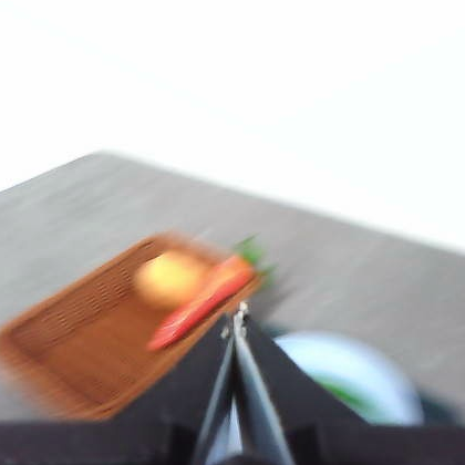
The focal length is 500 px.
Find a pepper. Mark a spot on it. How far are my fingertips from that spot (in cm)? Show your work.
Where the fingertips would meet: at (234, 326), depth ~ 13.4 cm
Pepper: at (229, 276), depth ~ 60.9 cm
Ahead = object depth - fingertip depth = 60.9 - 13.4 = 47.5 cm
Right of the fingertips ~ -0.6 cm
Down from the fingertips ~ 3.1 cm
Distance = sqrt(ahead**2 + right**2 + down**2) = sqrt(47.5**2 + (-0.6)**2 + 3.1**2) = 47.6 cm
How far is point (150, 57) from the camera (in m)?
0.924
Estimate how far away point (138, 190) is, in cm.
95.5
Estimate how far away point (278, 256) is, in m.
0.773
